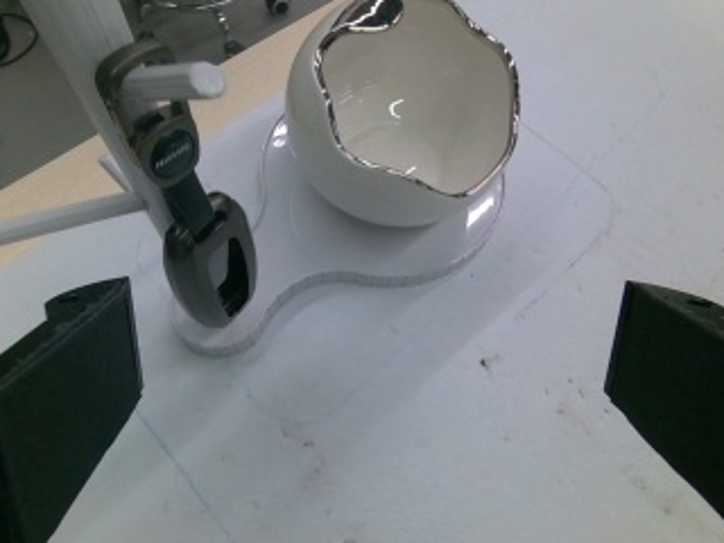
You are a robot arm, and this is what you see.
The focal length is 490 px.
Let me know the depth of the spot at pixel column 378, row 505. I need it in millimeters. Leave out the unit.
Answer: 257
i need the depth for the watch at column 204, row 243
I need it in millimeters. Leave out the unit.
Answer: 184
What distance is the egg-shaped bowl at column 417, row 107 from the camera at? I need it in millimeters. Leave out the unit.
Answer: 325
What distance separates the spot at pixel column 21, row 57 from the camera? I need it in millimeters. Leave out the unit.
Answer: 1186
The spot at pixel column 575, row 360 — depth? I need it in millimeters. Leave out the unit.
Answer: 307
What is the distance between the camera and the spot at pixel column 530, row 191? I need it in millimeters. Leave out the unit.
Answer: 361
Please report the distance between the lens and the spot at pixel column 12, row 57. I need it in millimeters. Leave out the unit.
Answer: 1175
